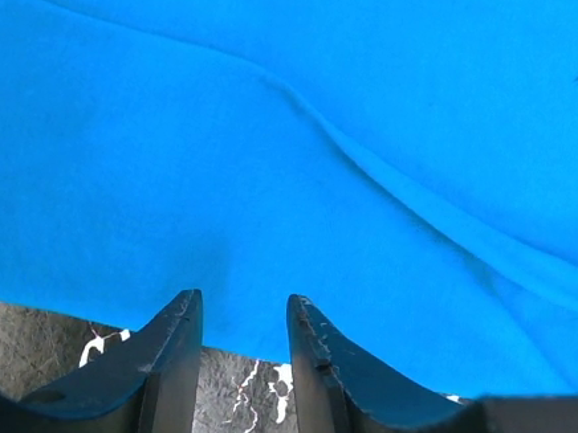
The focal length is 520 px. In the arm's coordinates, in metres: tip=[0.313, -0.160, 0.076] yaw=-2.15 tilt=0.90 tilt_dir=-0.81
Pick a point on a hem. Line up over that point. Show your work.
Hem: pixel (224, 343)
Where the gripper would land: (202, 291)
Error right in the picture ≈ 0.010 m
Error up in the picture ≈ -0.022 m
Picture right, in the arm's axes = (cos(yaw), sin(yaw)) = (cos(-2.15), sin(-2.15)) = (-0.547, -0.837)
Picture up, in the arm's axes = (-sin(yaw), cos(yaw)) = (0.837, -0.547)
Move = error right × picture right + error up × picture up = 0.010 × (-0.547, -0.837) + (-0.022) × (0.837, -0.547) = (-0.024, 0.004) m
Goal = tip + move = (0.313, -0.160) + (-0.024, 0.004) = (0.289, -0.156) m
Distance to move = √((-0.024)² + 0.004²) = 0.024 m
Lined up before moving (within 0.02 m)? 0.024 ≥ 0.02, so no
